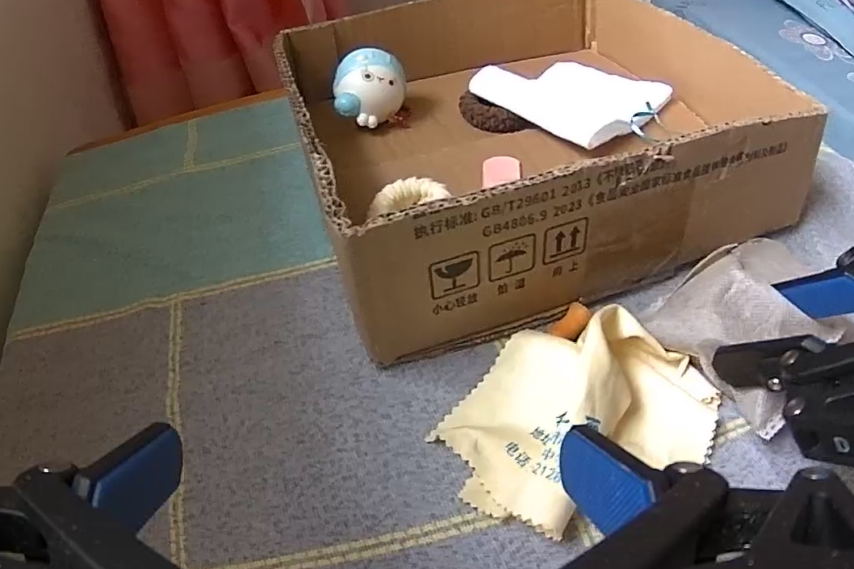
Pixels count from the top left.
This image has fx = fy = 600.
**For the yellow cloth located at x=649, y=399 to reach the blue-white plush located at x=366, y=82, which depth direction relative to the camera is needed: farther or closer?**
farther

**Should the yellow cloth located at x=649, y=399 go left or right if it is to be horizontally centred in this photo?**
left

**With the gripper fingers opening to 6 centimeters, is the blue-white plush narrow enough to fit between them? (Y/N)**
Y

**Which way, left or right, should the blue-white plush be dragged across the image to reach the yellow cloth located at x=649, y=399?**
right

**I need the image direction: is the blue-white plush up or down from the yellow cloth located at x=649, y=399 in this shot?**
up

